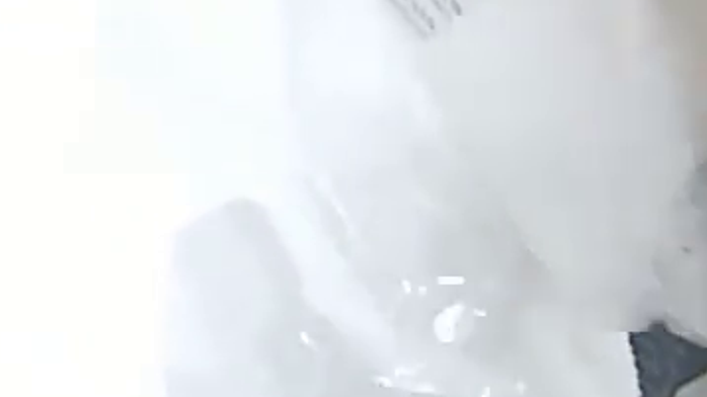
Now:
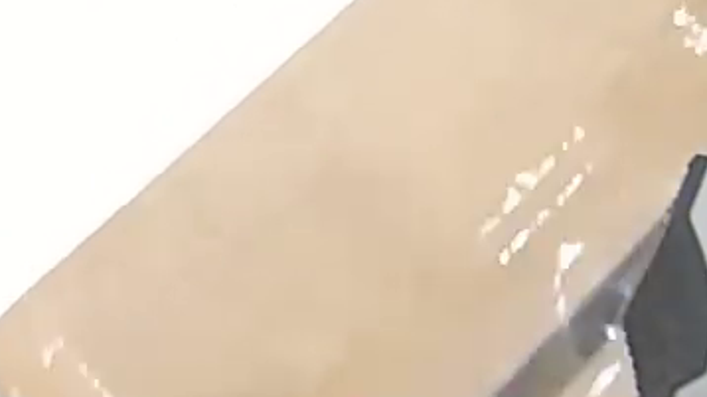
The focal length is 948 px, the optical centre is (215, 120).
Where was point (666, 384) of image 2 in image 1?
on the gripper
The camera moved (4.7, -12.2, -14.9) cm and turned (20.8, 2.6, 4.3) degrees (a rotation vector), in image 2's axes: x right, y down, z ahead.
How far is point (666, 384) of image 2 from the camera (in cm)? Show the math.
In image 1: it moves with the camera, so can't triangulate
Estimated depth ≈ 10.1 cm
